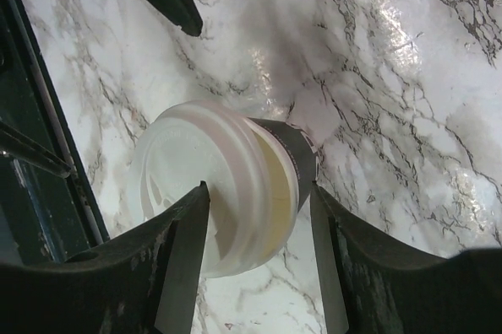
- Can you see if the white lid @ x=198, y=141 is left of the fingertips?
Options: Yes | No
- Yes
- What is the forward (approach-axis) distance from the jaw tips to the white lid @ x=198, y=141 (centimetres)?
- 1.6 cm.
